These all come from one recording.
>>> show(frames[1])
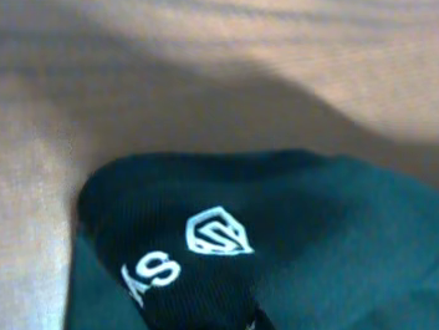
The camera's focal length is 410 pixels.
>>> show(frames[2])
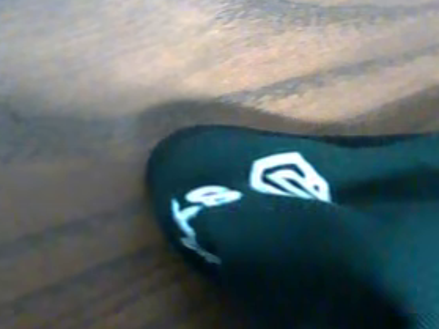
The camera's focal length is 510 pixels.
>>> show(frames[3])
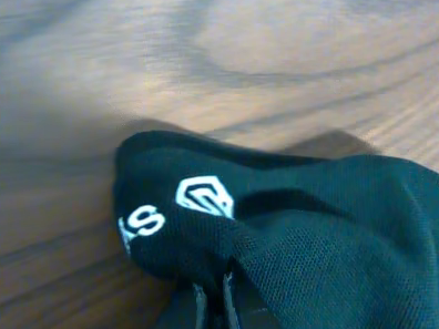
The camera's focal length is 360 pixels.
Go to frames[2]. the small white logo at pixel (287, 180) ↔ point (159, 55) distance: 1.8 inches
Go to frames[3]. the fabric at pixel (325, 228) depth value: 4.1 inches
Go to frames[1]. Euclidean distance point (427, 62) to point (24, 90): 9.8 inches
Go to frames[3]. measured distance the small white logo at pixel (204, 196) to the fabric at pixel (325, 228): 1.4 inches
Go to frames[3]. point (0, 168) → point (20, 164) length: 0.2 inches
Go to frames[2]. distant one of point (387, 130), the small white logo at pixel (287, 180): point (387, 130)
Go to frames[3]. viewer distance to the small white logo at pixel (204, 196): 4.1 inches
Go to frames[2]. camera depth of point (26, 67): 4.7 inches
